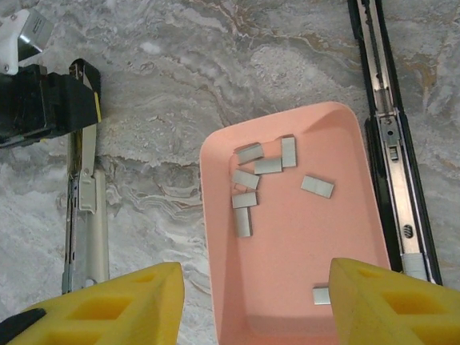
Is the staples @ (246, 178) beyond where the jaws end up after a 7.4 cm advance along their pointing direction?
Yes
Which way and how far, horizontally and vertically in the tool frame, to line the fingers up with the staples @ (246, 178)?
Left: 0.7 cm, down: 6.7 cm
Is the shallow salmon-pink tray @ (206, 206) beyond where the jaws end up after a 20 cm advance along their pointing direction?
No
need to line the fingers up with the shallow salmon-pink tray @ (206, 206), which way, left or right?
left
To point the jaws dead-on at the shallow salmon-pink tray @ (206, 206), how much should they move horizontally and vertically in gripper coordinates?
Left: 3.9 cm, down: 7.3 cm
